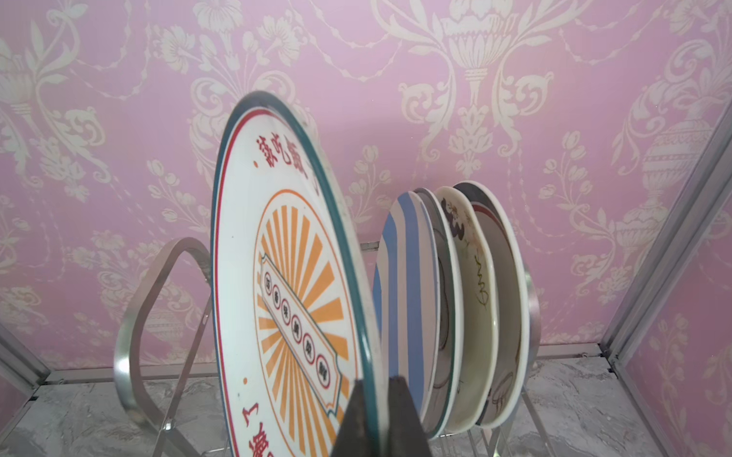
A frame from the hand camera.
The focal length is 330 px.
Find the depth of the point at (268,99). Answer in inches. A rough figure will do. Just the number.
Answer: 5
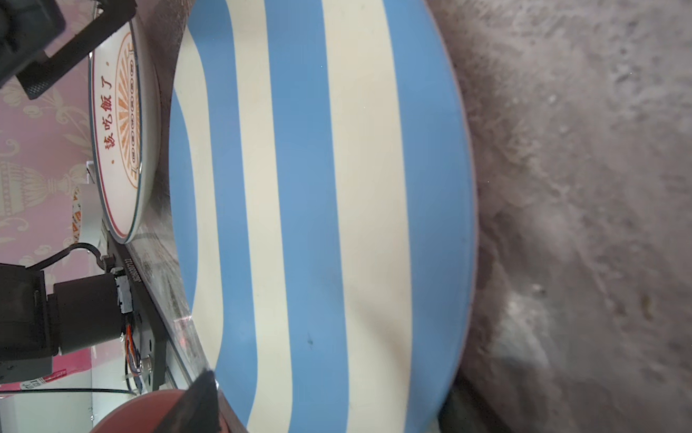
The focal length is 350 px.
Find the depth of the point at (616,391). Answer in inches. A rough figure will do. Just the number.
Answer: 3
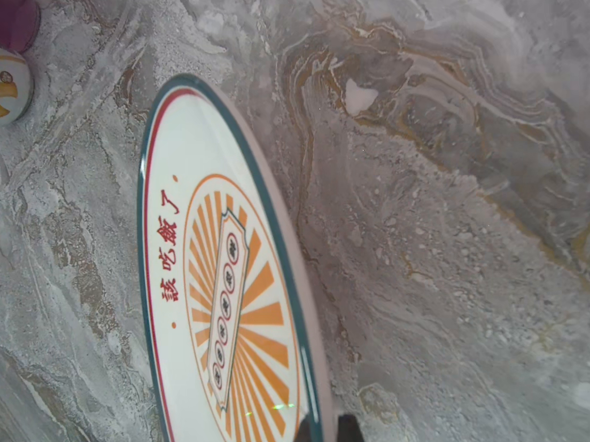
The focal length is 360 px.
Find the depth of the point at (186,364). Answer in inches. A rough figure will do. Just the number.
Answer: 8
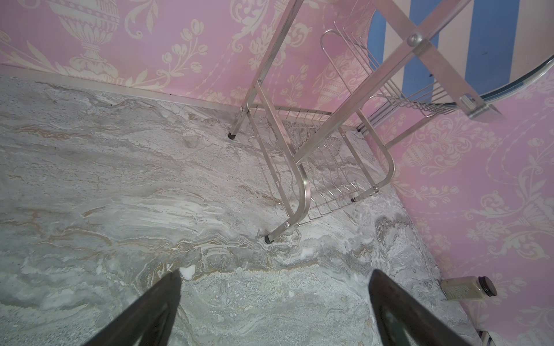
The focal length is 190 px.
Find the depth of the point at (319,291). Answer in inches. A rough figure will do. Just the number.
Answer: 15
